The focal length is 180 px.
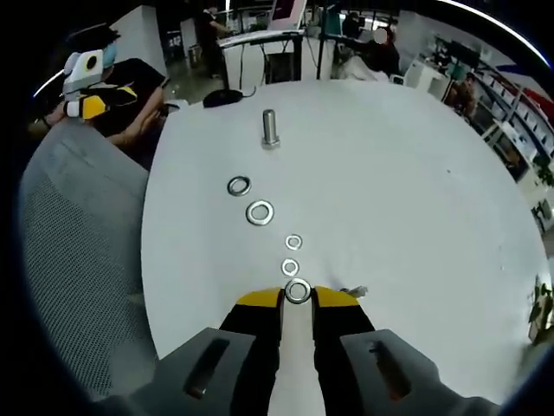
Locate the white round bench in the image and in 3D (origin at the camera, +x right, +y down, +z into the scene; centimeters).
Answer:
[415, 199], at (21.1, -1.2, 25.1)

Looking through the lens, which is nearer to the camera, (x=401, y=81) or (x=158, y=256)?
(x=158, y=256)

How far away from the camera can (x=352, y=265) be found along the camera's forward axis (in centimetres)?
19.9

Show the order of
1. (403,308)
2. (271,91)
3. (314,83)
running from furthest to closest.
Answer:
(314,83) → (271,91) → (403,308)

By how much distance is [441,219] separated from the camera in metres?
0.230

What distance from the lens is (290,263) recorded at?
0.664ft

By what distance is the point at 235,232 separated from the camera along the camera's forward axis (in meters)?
0.222

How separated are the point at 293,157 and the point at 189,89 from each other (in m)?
3.538

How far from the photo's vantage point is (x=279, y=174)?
27.3cm

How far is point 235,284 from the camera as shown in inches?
7.36

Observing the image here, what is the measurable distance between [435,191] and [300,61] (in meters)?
0.796

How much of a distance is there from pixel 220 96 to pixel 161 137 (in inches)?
7.36

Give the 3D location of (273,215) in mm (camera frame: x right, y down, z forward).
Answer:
(-19, 11, 235)

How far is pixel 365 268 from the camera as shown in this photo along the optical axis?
0.197m

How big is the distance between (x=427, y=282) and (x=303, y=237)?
0.186m

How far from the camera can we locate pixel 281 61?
1.752 meters

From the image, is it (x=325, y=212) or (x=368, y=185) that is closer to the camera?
(x=325, y=212)

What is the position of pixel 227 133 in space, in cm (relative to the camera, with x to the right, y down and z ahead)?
(-12.6, -15.2, 33.8)
